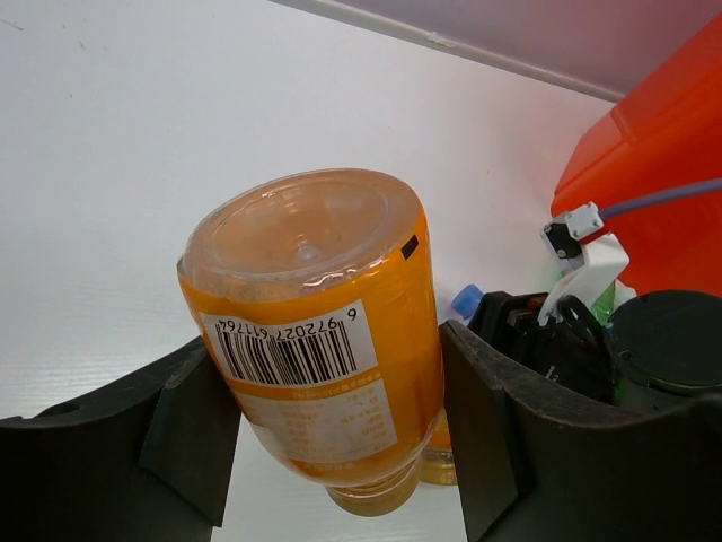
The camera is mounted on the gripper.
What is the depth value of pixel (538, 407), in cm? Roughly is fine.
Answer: 7 cm
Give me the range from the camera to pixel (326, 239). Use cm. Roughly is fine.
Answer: 10 cm
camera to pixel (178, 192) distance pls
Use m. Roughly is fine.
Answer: 0.40 m
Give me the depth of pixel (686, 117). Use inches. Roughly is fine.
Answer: 16 in
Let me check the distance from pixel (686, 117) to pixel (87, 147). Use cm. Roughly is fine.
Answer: 54 cm
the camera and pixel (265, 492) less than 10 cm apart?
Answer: No
